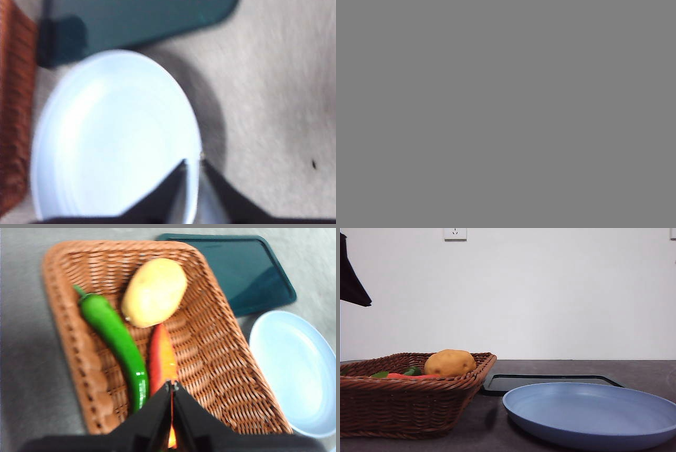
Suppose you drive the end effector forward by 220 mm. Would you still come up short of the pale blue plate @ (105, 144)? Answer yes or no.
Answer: No.
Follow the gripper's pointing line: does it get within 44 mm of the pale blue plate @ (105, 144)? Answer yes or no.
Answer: No.
